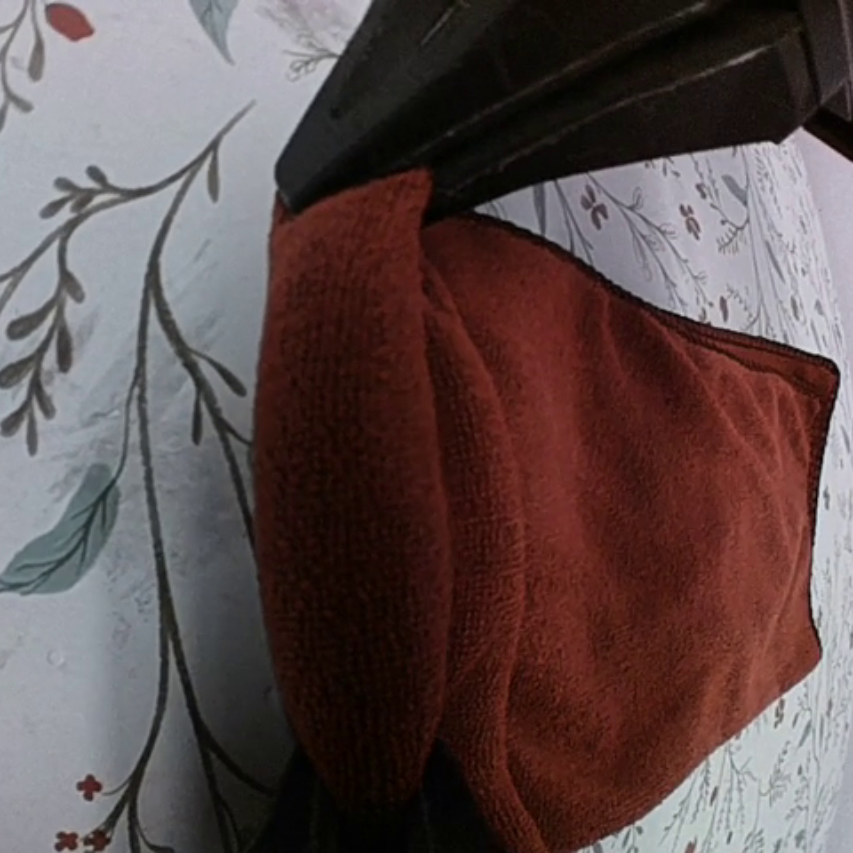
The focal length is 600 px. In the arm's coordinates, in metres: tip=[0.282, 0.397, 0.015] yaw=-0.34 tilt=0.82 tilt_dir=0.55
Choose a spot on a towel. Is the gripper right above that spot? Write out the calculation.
Towel: at (638, 457)
Where the gripper would land: (347, 720)
Gap right in the image ≈ 0.083 m
Gap up in the image ≈ 0.050 m
Image right, in the arm's axes = (cos(yaw), sin(yaw)) = (cos(-0.34), sin(-0.34)) = (0.943, -0.333)
Image up, in the arm's axes = (-sin(yaw), cos(yaw)) = (0.333, 0.943)
Move = gap right × image right + gap up × image up = 0.083 × (0.943, -0.333) + 0.050 × (0.333, 0.943) = (0.095, 0.020) m
Target = tip + move = (0.282, 0.397) + (0.095, 0.020) = (0.377, 0.417) m
Distance to move = √(0.095² + 0.020²) = 0.097 m
Lined up (within 0.02 m)? 0.097 ≥ 0.02, so no
